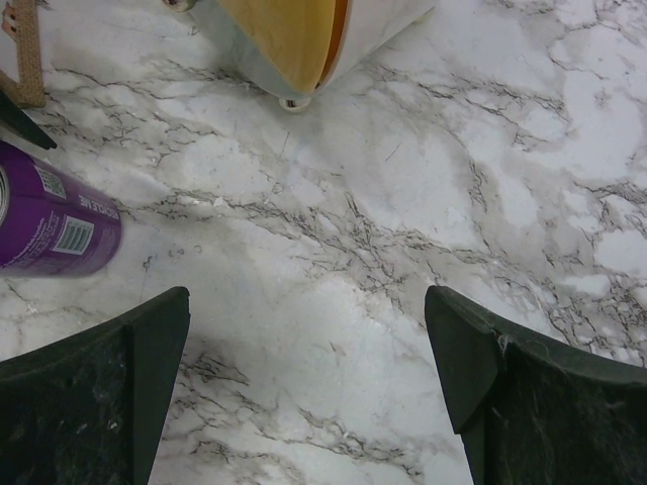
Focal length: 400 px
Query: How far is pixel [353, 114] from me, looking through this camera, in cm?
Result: 31 cm or so.
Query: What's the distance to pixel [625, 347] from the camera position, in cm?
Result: Maybe 31 cm.
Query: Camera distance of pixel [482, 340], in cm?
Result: That's 10 cm.
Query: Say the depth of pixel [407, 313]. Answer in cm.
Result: The depth is 30 cm.
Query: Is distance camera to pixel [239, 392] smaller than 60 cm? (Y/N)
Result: Y
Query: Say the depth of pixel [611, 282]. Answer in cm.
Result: About 32 cm.
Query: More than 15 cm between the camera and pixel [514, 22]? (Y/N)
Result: Y
